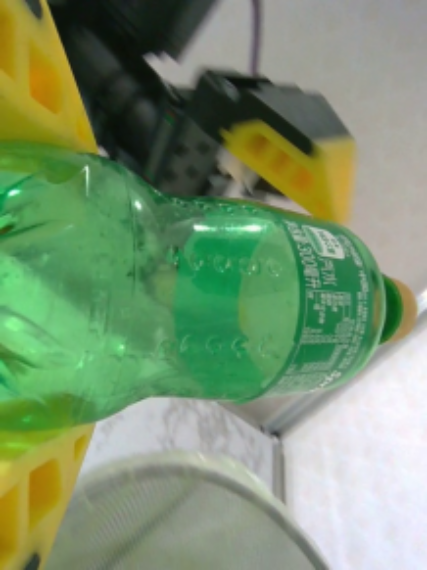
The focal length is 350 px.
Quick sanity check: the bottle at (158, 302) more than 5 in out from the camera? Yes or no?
No
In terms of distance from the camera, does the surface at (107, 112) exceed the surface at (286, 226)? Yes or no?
Yes
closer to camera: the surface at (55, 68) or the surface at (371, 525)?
surface at (55, 68)
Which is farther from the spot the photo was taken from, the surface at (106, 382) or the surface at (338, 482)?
surface at (338, 482)
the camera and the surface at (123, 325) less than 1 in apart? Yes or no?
No
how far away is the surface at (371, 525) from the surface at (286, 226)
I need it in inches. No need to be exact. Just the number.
23
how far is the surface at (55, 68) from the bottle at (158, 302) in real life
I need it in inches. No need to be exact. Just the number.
2
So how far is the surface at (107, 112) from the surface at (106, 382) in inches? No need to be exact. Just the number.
7
